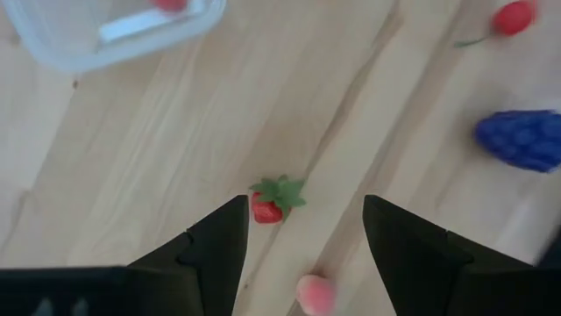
Q1. Give the 3D distance separating the small strawberry located at (267, 209) and the spot at pixel (300, 114). [mm]
A1. approx 79 mm

Q2. Measure how far the spot at pixel (160, 182) and the spot at pixel (108, 167) are from each other. [mm]
A2. About 42 mm.

Q3. what depth is the small strawberry located at (267, 209) at
[mm]
A3. About 217 mm from the camera.

Q4. I'd like the distance from the camera to the spot at pixel (300, 114). [mm]
A4. Roughly 229 mm.

Q5. Estimate the distance between the camera and the spot at pixel (298, 161). [mm]
A5. Estimated at 234 mm.

Q6. Estimate the distance between the camera and the spot at pixel (216, 36). [mm]
A6. I'd say 217 mm.

Q7. What distance separates the spot at pixel (181, 108) from the camera (mm)?
A7. Estimated at 222 mm.

